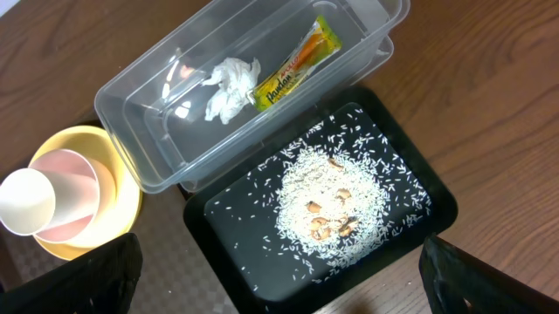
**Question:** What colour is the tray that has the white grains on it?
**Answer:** Black

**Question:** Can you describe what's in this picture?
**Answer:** A black tray scattered with white grains and a few brown pieces sits on a wooden surface beside a clear bin holding a crumpled white tissue and a yellow wrapper, with a cup and stacked pink and yellow dishes to the left.

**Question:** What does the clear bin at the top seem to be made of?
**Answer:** Clear plastic

**Question:** Determine the distance from the white cup at pixel column 24, row 202 to the spot at column 100, row 84. Roughly is fine.
**Answer:** 19 cm

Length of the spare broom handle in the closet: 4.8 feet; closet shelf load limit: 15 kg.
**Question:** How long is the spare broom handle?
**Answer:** 4.8 feet

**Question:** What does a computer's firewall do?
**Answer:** Filters network traffic to block unwanted connections

